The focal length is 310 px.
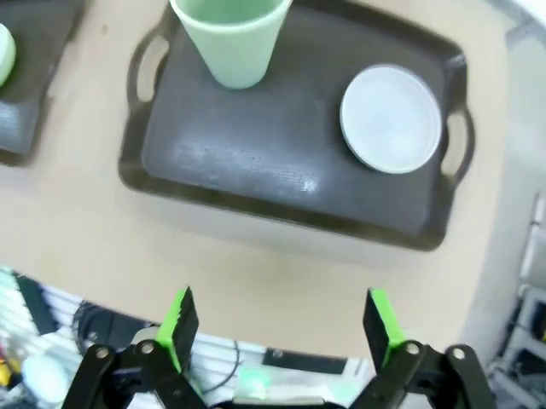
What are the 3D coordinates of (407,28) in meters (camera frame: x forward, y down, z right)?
(0.325, -0.234, 0.171)

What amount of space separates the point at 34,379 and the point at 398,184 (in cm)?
77.0

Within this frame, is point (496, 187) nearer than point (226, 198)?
No

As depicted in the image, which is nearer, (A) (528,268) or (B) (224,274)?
(B) (224,274)

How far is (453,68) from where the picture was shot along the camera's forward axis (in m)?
0.342

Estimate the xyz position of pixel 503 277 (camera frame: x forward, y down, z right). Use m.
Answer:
(1.356, 0.367, 1.265)

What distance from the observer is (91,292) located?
34.6cm

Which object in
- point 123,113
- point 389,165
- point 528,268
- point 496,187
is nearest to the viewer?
point 389,165

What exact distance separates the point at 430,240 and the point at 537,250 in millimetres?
1719

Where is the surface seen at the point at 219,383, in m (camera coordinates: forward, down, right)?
(0.518, 0.326, -0.103)

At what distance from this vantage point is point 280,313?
1.191 ft

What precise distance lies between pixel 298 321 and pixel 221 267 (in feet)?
0.378

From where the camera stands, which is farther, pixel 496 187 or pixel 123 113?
pixel 496 187

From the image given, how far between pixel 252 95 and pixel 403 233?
243mm

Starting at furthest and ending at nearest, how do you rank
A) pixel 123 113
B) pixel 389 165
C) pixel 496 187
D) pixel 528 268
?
1. pixel 528 268
2. pixel 496 187
3. pixel 123 113
4. pixel 389 165

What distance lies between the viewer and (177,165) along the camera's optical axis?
0.336 m

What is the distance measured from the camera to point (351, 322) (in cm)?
37.1

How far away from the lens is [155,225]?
0.345m

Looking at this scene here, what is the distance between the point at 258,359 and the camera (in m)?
0.515

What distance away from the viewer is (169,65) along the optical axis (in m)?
0.325

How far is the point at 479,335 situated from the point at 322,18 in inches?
70.02

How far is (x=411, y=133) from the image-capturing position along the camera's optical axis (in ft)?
1.079

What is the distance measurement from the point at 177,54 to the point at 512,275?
1871mm
